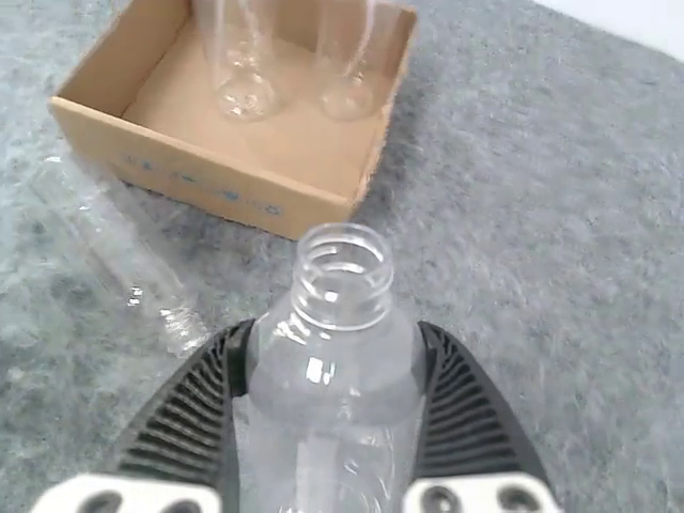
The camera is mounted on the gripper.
In this photo, of the spot at pixel (526, 57) and the spot at pixel (578, 220), the one closer to the camera is the spot at pixel (578, 220).
The spot at pixel (661, 45) lies at roughly 40cm from the camera.
The spot at pixel (315, 384) lies at a distance from the spot at pixel (651, 70) of about 39cm.
The depth of the spot at pixel (108, 464) is 8cm.
The real-world distance between the spot at pixel (108, 464) and the spot at pixel (526, 57) is approximately 38cm.
The depth of the spot at pixel (315, 384) is 11cm.
The spot at pixel (651, 70) sits 37cm from the camera.
